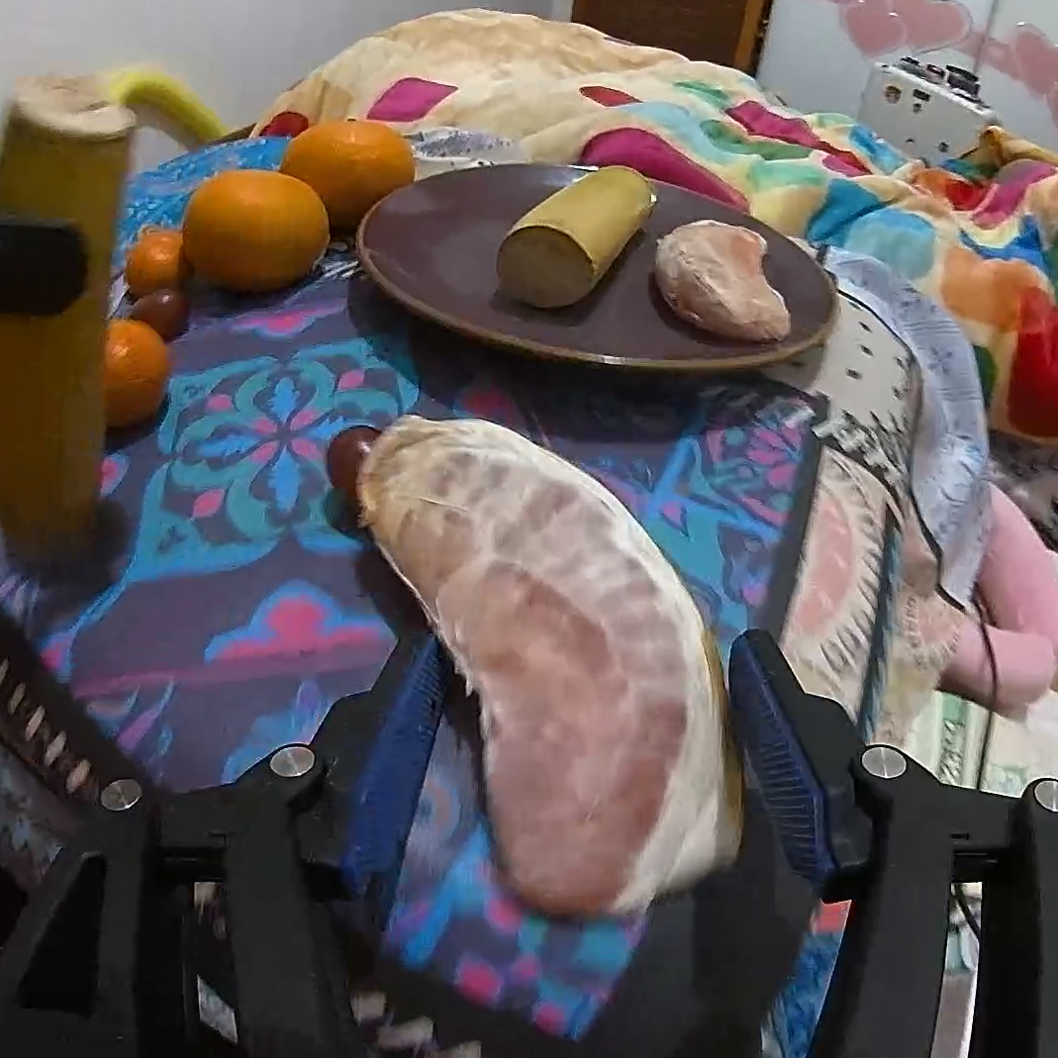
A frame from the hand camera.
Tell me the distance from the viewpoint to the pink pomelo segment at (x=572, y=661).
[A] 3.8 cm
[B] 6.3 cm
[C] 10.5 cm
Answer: [C] 10.5 cm
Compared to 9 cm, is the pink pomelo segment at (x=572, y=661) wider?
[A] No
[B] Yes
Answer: [A] No
